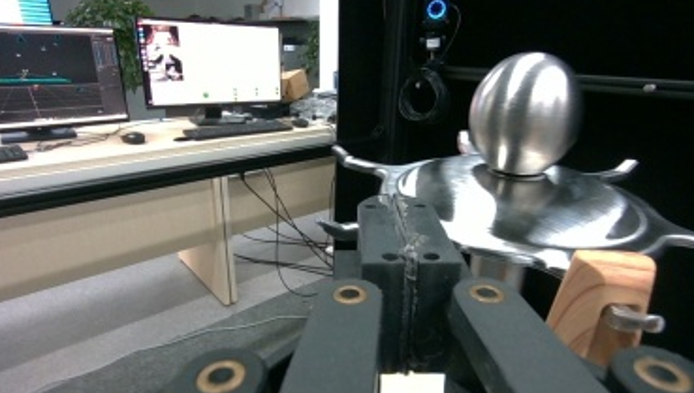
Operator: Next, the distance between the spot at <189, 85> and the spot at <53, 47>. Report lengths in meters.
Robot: 0.49 meters.
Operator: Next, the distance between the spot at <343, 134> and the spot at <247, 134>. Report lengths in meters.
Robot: 0.50 meters.
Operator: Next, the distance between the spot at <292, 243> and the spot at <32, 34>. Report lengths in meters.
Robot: 1.52 meters.
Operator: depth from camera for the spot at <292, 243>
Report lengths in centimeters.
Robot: 246 centimeters.
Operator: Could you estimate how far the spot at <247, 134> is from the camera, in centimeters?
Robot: 175 centimeters.
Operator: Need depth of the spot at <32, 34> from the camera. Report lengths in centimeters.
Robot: 151 centimeters.
